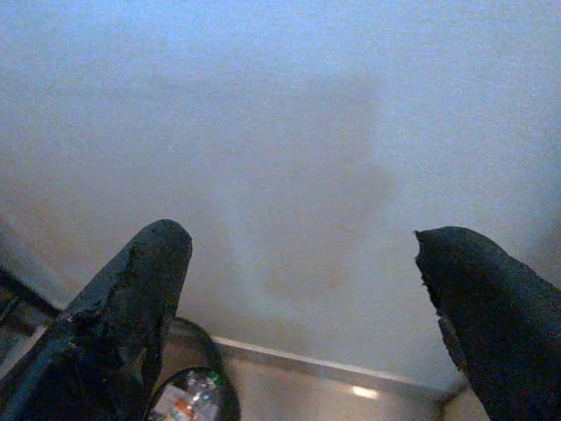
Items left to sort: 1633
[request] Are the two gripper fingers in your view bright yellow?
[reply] No, they're black.
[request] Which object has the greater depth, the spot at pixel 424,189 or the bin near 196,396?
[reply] The bin near 196,396 is further away.
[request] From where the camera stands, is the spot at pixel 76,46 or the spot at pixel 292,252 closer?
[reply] Looks like the spot at pixel 76,46.
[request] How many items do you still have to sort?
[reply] I have 1633 items left to sort.
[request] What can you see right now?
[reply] I see my two gripper fingers in front of a plain pale surface, with a dark rounded container holding some colourful items at the lower left.
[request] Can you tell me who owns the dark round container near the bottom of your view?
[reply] I can't tell who owns it from what I see.
